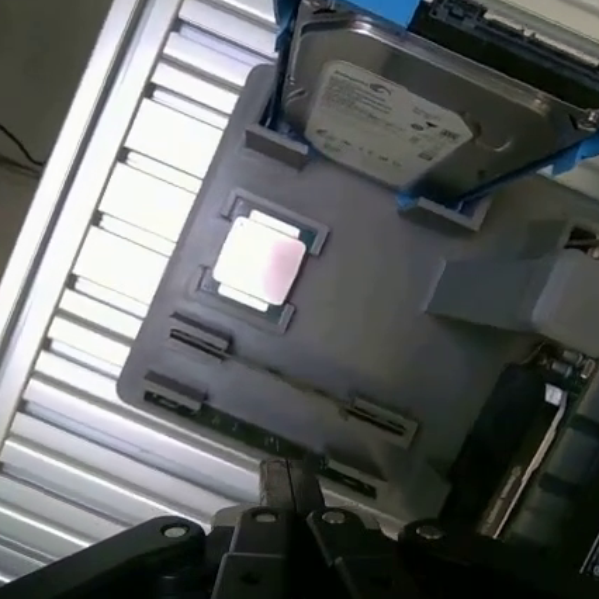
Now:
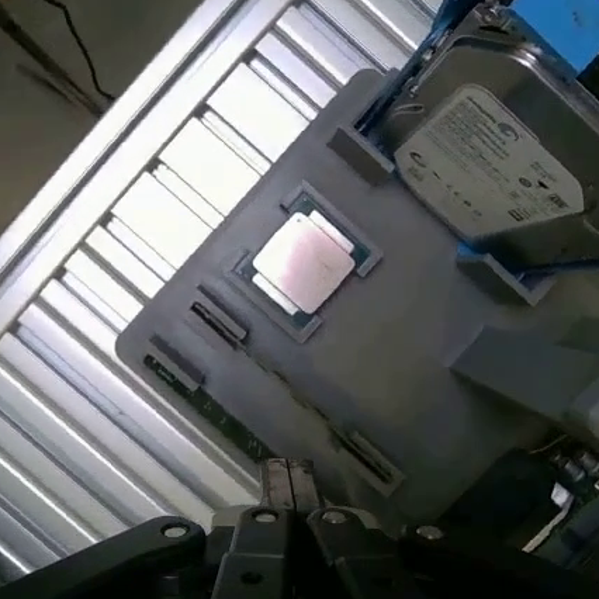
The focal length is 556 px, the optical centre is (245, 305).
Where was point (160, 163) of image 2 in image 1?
[103, 214]
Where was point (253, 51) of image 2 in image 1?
[152, 84]
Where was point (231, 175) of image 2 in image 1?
[169, 202]
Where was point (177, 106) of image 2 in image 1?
[101, 156]
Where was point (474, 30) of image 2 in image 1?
[310, 16]
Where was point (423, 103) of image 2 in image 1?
[304, 87]
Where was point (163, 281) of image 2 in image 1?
[141, 320]
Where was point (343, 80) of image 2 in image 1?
[242, 83]
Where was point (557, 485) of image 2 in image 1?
[549, 387]
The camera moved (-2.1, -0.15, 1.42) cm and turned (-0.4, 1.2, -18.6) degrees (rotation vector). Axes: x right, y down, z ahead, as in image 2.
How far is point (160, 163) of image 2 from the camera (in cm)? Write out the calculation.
In image 1: (103, 214)
Lens distortion: small
Without the rotation = (103, 214) rotated by (0.4, -1.2, 18.6) degrees = (128, 167)
Disparity in x = 128 − 160 = -32 px
Pixels from centre = 128 − 245 = -117 px
Depth = (focal length × move right − pixels from centre × move ahead) / disparity = (556 × (-2.1) − (-117) × 1.42) / (-32) = (-1167.6 − (-166.14)) / (-32) = -1001.46 / (-32) = 31.3 cm
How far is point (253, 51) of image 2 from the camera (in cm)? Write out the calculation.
In image 1: (152, 84)
Lens distortion: small
Without the rotation = (152, 84) rotated by (0.4, -1.2, 18.6) degrees = (216, 59)
Disparity in x = 216 − 253 = -37 px
Pixels from centre = 216 − 245 = -29 px
Depth = (focal length × move right − pixels from centre × move ahead) / disparity = (556 × (-2.1) − (-29) × 1.42) / (-37) = (-1167.6 − (-41.18)) / (-37) = -1126.42 / (-37) = 30.4 cm
